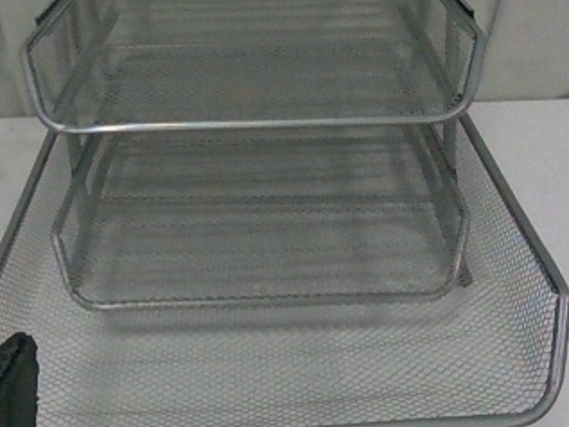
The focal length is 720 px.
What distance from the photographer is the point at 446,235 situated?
0.543 m

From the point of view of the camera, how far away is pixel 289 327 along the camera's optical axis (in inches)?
18.70

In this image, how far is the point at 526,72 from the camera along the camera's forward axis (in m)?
0.729

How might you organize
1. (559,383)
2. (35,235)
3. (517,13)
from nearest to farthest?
(559,383) < (35,235) < (517,13)

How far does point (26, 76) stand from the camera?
381 millimetres

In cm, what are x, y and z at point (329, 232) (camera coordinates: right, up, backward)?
(3.4, -1.4, -56.0)

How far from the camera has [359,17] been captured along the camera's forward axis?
677 mm

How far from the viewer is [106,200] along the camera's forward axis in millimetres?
589

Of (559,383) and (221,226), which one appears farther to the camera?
(221,226)

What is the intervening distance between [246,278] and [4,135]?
319 mm

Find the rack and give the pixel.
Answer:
(261, 121)

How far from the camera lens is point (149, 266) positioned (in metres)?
0.523

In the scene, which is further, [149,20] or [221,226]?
[149,20]

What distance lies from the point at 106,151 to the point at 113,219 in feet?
0.317

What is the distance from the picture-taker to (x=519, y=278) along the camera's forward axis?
13.79 inches

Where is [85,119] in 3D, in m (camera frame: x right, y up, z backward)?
(-0.134, 0.064, -0.472)

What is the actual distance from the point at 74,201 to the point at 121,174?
0.141 meters

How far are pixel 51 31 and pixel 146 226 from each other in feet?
0.629
